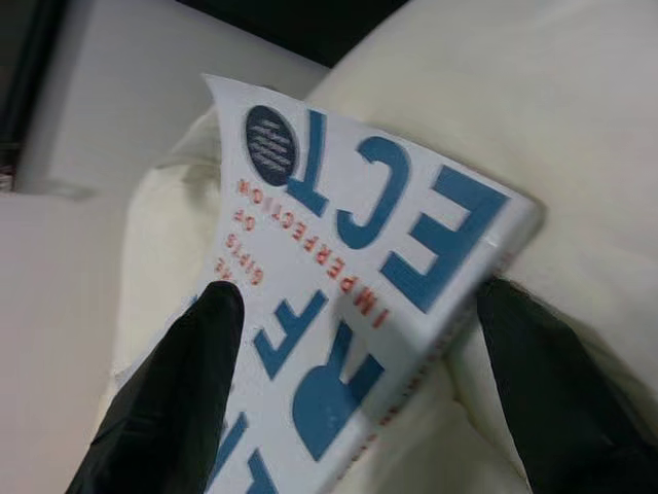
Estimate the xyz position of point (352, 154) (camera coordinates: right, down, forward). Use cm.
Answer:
(0.7, -3.1, 14.4)

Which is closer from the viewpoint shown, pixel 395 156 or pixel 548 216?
pixel 548 216

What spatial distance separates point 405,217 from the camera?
0.124 m

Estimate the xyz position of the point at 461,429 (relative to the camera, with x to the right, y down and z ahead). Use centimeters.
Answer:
(3.3, 4.7, 10.6)

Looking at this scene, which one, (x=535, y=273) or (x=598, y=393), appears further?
(x=535, y=273)

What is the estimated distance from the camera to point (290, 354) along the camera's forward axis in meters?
0.150

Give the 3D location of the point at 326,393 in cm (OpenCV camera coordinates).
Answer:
(-0.2, 4.6, 13.0)

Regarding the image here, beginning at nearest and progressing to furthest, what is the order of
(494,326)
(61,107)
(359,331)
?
(494,326) → (359,331) → (61,107)

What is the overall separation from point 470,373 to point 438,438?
0.061ft

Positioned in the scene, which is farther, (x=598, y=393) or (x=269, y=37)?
(x=269, y=37)

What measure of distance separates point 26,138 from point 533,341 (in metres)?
0.993

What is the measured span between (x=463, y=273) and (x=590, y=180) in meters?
0.037

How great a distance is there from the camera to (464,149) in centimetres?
13.7

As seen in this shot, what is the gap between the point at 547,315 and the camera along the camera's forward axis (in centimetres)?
8.3

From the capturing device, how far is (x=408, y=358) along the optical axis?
112mm

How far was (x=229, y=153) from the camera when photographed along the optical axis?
199 millimetres

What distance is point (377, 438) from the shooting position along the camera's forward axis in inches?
4.54

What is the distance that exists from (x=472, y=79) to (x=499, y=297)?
3.57 inches

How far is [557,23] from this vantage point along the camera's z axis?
0.126m

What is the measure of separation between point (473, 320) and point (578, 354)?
0.120 ft

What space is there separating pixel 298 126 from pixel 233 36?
0.895 m

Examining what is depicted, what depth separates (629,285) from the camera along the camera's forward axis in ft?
0.283

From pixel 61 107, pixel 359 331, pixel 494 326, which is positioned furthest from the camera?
pixel 61 107
